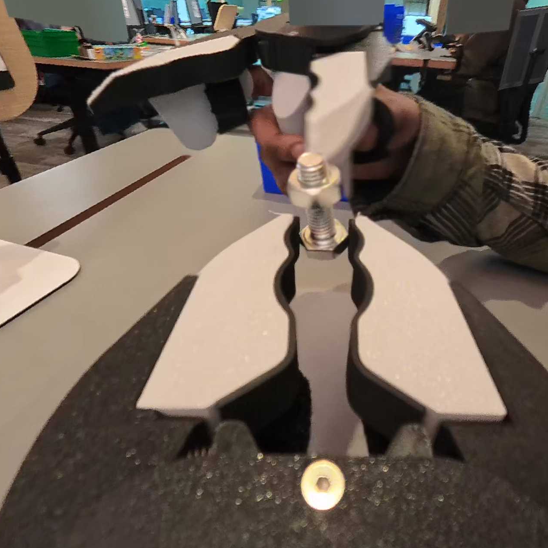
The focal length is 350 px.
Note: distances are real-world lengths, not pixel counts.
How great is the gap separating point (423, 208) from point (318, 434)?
0.635 ft

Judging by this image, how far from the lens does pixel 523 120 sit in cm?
161.9

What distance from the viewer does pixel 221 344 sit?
79 mm

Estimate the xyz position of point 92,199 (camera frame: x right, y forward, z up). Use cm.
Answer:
(-24.4, 52.6, 10.9)

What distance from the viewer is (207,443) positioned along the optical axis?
69 millimetres

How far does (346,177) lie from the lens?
163 millimetres

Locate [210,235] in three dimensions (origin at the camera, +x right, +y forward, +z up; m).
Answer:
(-0.070, 0.435, 0.050)

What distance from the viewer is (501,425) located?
0.193 feet

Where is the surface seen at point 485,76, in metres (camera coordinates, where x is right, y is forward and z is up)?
(1.035, 1.479, 0.968)

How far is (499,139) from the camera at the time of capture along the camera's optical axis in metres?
1.612

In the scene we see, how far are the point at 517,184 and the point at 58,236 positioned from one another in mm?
492

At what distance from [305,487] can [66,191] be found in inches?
23.49

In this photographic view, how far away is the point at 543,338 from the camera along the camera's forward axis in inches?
10.91

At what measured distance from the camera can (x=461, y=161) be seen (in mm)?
252

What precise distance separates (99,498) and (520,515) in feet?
0.195

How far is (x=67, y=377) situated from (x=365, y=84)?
0.280 m

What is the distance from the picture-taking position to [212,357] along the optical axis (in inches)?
3.00
